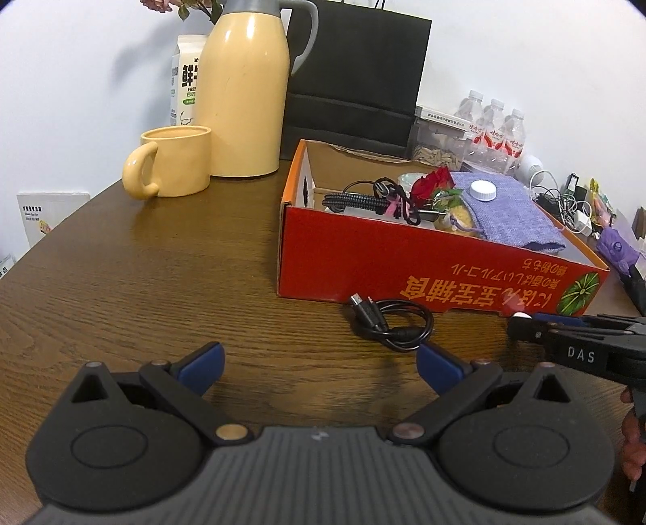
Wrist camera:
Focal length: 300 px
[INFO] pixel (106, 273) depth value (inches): 8
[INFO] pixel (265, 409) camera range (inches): 6
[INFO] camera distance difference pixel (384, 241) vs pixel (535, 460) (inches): 6
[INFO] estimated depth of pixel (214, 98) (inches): 14
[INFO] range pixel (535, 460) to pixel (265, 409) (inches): 5
